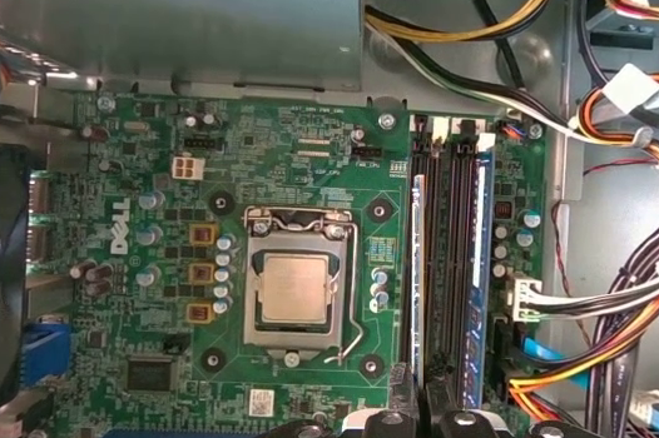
[INFO] depth reading for the CPU socket seen at (302, 249): 9.2 in
[INFO] breadth of the CPU socket seen at (302, 249): 2.0 in
[INFO] the CPU socket seen at (302, 249) longest visible dimension: 2.8 in
